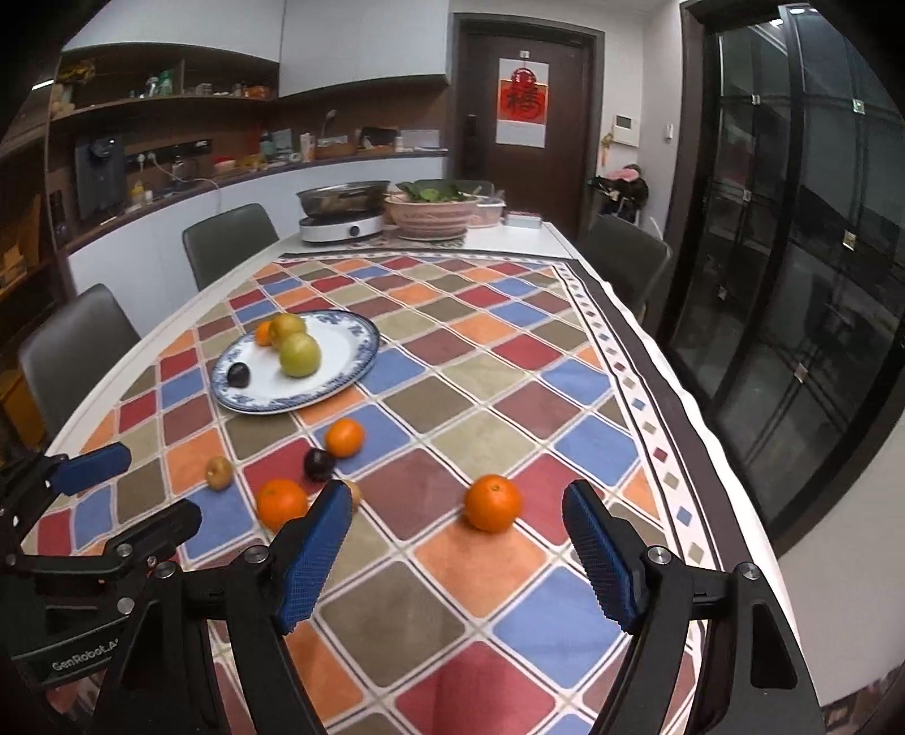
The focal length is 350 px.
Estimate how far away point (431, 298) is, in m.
0.53
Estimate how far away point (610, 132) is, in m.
1.64
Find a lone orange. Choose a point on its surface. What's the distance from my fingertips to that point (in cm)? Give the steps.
Where the fingertips would meet: at (460, 485), depth ≈ 12.9 cm
Lone orange: at (492, 504), depth ≈ 22.0 cm
Forward = object depth − fingertip depth = 22.0 − 12.9 = 9.1 cm
Right of the fingertips ≈ 2.2 cm
Down from the fingertips ≈ 3.8 cm
Distance = √(forward² + right² + down²) = √(9.1² + 2.2² + 3.8²) = 10.1 cm
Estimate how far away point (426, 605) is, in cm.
18.7
